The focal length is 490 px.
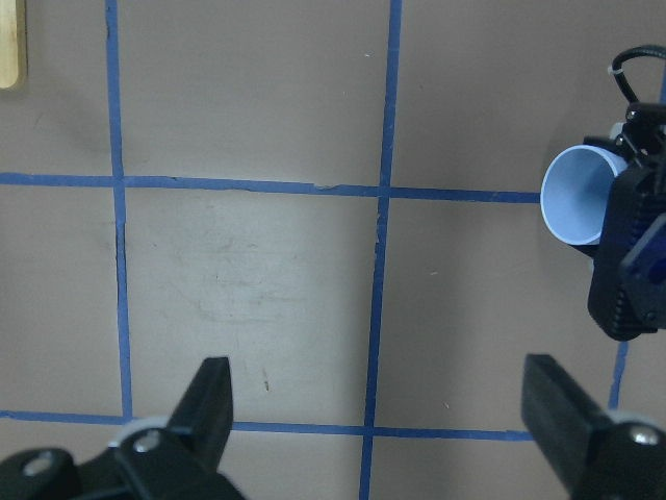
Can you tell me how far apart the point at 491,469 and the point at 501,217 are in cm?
25.7

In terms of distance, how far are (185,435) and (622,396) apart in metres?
0.494

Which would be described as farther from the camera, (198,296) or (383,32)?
(198,296)

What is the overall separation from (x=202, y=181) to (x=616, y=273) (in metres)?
0.334

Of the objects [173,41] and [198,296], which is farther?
[198,296]

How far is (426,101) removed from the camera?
42.5 cm

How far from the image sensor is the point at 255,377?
0.474 m

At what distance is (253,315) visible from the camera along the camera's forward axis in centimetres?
46.2

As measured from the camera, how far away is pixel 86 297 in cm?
45.9

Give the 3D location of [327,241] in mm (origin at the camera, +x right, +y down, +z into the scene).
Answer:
(-13, -7, 449)

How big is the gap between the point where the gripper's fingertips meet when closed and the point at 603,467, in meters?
0.079

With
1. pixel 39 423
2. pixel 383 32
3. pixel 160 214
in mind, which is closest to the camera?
pixel 383 32

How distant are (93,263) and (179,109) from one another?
164 mm

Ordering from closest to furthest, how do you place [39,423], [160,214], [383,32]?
[383,32] < [160,214] < [39,423]

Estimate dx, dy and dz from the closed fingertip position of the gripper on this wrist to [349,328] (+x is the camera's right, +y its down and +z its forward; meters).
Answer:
(-0.004, 0.038, 0.305)

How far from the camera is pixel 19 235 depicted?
1.468ft

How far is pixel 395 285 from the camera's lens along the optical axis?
456 millimetres

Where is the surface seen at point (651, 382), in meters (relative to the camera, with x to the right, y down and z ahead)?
(0.304, 0.132, 0.475)

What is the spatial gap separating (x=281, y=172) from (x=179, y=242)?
115 mm

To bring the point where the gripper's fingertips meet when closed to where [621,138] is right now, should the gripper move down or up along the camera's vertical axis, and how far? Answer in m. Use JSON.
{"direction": "up", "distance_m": 0.115}

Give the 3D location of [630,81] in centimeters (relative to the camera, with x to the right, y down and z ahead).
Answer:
(25.1, -14.5, 42.2)

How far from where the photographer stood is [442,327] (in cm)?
46.4

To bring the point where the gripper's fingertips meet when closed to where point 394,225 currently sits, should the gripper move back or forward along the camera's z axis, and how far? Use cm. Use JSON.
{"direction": "forward", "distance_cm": 28.7}

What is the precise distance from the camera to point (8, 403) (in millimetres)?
479

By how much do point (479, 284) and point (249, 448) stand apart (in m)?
0.279

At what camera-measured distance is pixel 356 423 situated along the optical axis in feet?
1.585
